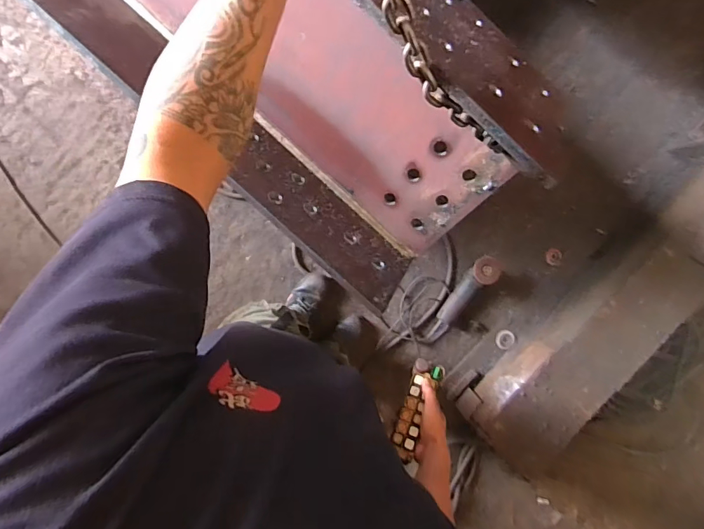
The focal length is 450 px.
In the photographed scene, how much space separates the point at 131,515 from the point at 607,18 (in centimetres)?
212.3

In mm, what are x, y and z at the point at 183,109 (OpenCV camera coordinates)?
(-125, -115, 333)

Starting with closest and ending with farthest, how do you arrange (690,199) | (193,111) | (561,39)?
(193,111) < (690,199) < (561,39)

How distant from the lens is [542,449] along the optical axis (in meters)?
1.249

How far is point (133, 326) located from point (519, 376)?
1343 millimetres

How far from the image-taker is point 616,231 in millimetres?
1589

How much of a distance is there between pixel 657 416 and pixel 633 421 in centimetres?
9.3

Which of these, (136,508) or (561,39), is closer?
(136,508)

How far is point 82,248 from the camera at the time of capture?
27.1cm

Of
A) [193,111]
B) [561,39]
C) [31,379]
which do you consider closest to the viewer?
[31,379]

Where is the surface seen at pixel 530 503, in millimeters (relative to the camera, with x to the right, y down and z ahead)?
(642, 859, 1607)

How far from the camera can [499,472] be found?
1604 mm

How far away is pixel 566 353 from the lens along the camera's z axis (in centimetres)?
119.6

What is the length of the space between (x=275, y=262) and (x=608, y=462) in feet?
4.490

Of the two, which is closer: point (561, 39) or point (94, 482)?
point (94, 482)

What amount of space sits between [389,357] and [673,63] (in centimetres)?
147.4

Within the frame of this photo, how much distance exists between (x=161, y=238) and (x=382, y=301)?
0.596 m

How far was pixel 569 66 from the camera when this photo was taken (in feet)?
5.310

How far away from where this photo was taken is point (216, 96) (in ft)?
1.130

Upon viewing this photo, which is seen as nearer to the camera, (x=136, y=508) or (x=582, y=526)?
(x=136, y=508)

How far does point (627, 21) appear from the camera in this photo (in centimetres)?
167.0

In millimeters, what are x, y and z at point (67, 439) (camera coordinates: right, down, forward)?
(-119, 73, 186)

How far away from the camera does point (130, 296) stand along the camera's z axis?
0.804 ft
